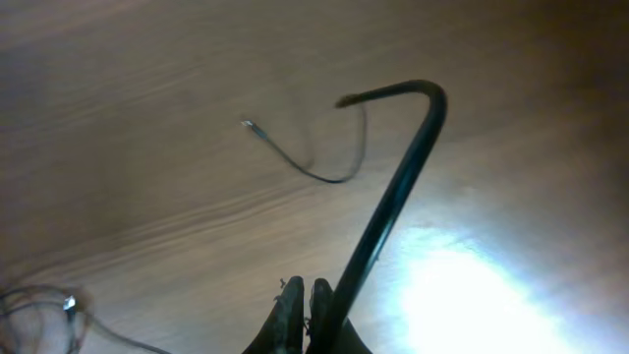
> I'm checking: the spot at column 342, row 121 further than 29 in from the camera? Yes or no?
no
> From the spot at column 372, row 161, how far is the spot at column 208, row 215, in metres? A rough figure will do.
0.21 m
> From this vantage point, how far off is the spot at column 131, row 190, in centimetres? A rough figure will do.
38 cm
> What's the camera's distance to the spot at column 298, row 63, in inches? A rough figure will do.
15 in
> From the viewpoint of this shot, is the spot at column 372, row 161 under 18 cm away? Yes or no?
no
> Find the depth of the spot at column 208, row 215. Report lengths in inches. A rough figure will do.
15 in
